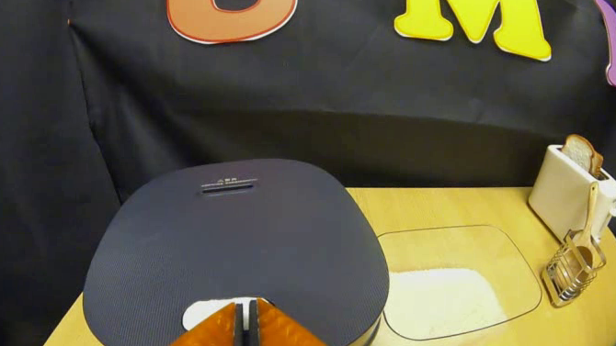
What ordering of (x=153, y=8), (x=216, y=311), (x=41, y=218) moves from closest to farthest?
(x=216, y=311) < (x=153, y=8) < (x=41, y=218)

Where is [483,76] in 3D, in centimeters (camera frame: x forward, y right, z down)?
(44.5, 33.6, -20.1)

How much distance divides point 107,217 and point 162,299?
0.682 metres

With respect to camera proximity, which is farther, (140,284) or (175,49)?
(175,49)

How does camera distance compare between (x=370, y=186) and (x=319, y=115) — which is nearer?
(x=319, y=115)

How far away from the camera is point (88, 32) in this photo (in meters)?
0.448

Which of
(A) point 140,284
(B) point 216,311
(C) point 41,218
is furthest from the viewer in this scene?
(C) point 41,218

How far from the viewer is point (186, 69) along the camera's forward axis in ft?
1.644

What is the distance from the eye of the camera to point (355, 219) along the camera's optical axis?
0.206m

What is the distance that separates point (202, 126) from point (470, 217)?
58.0 centimetres

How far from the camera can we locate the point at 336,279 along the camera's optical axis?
0.521 ft

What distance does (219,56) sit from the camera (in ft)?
1.606

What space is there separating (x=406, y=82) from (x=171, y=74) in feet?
1.476

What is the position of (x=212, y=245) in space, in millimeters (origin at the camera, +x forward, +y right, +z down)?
(181, -62, 55)

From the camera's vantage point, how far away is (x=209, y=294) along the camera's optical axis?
0.473 ft

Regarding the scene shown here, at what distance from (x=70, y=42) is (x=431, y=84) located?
79.4cm

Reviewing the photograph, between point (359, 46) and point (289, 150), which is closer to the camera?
point (359, 46)

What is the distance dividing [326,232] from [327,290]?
0.169 ft

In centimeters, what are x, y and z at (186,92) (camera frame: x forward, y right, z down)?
(52.7, -23.7, -18.8)

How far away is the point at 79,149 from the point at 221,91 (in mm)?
399

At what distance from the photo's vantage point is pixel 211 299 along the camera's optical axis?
0.141 metres

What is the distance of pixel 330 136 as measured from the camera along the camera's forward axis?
561mm

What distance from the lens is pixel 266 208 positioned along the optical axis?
8.60 inches
